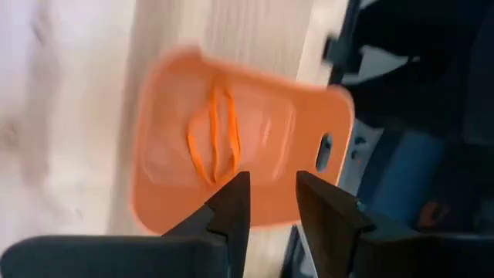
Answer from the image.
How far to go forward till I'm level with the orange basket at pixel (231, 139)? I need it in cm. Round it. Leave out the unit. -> 9
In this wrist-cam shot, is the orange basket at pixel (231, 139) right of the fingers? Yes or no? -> no
